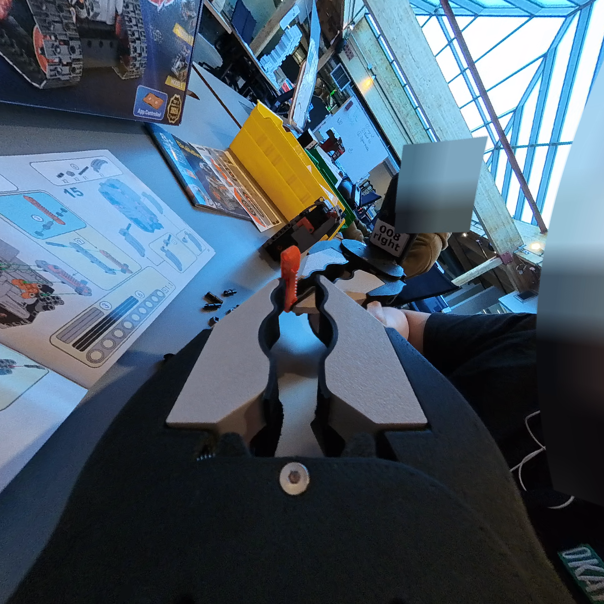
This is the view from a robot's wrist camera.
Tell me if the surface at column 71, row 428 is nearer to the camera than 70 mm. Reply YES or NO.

NO.

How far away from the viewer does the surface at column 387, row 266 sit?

Looks like 256 mm.

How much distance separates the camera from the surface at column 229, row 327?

Maybe 96 mm.

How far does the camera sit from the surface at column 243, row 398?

It's 70 mm away.

